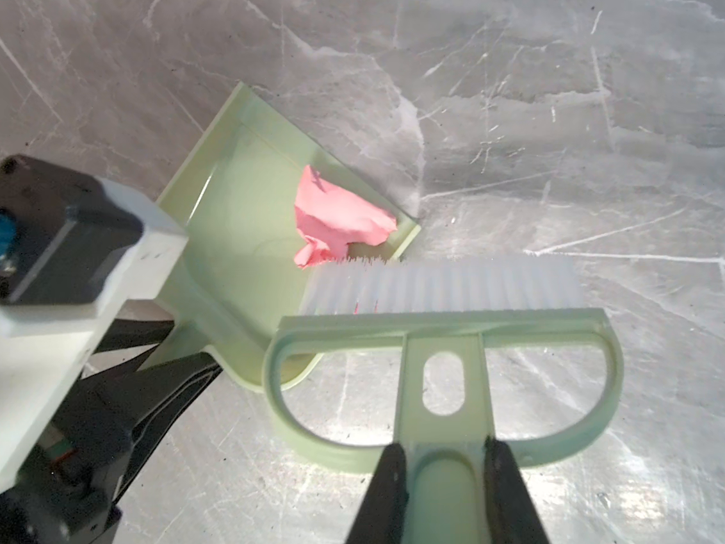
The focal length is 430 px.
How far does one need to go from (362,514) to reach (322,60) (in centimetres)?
22.4

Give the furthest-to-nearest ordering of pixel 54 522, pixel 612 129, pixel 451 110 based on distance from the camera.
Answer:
1. pixel 451 110
2. pixel 612 129
3. pixel 54 522

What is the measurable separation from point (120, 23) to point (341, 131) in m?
0.164

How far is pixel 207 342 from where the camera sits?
0.899 feet

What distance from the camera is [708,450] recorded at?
184 millimetres

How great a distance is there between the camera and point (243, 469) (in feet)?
0.904

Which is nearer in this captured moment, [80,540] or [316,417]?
[80,540]

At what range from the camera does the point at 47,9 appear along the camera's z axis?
31.0cm

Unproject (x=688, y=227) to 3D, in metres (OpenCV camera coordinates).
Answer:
(0.154, -0.019, 0.179)

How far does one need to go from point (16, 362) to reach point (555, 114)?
23.0cm

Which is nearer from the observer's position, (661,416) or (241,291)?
(661,416)

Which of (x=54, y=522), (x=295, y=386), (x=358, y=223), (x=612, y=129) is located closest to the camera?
(x=54, y=522)

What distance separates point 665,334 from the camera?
0.612ft

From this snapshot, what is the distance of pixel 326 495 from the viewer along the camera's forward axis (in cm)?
25.7

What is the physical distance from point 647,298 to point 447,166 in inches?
4.58

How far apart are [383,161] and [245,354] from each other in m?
0.129

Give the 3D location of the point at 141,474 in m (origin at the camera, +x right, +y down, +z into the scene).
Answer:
(-0.125, 0.109, 0.301)

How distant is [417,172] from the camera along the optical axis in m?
0.226

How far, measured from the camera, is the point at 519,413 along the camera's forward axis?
0.215m

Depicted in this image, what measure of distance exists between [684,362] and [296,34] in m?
0.260

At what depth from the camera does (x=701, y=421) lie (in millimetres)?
184

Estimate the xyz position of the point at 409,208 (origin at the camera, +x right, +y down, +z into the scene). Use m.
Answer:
(0.026, -0.032, 0.229)

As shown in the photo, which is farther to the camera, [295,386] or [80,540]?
[295,386]
